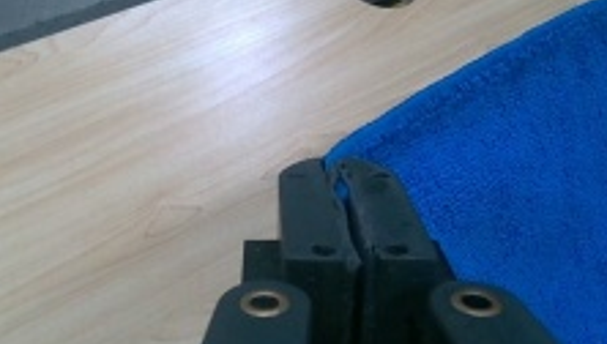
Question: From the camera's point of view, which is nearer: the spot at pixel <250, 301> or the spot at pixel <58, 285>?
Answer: The nearer to the camera, of the spot at pixel <250, 301> and the spot at pixel <58, 285>, is the spot at pixel <250, 301>.

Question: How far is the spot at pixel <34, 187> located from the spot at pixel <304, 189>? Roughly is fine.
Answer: distance from the spot at pixel <34, 187> to the spot at pixel <304, 189> is roughly 25 cm

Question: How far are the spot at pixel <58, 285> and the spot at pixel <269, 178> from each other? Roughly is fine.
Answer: The actual distance between the spot at pixel <58, 285> and the spot at pixel <269, 178> is close to 12 cm.

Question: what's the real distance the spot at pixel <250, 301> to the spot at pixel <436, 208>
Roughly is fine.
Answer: The spot at pixel <250, 301> and the spot at pixel <436, 208> are 10 cm apart.

